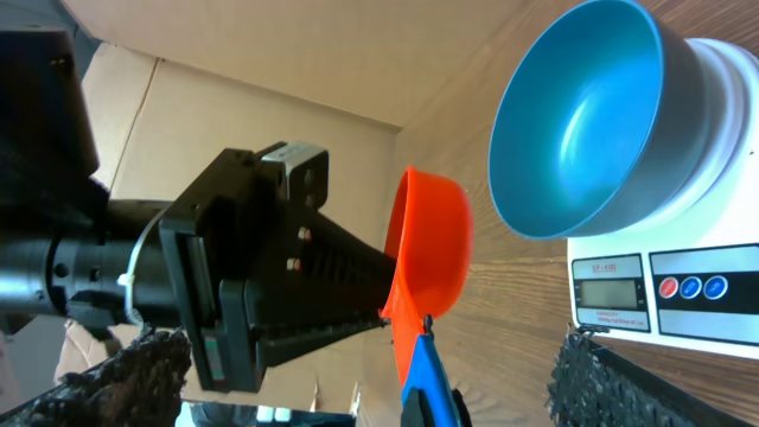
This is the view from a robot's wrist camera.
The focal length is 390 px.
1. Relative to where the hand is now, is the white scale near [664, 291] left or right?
The white scale near [664, 291]? right.
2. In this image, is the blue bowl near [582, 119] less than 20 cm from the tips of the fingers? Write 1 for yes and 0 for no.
0
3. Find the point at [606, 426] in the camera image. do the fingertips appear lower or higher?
The fingertips are higher in the camera image.
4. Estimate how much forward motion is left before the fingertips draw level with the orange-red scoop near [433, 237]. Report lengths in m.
Close to 0.05 m.
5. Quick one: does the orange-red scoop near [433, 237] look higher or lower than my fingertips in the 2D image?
In the 2D image, the orange-red scoop near [433, 237] appears higher than the fingertips.
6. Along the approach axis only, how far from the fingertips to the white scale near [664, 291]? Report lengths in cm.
Around 14 cm forward.
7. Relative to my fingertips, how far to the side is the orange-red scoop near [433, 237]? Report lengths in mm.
Should be 20 mm right.
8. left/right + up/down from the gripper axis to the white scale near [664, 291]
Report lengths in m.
Move the gripper 0.19 m right and 0.09 m down.
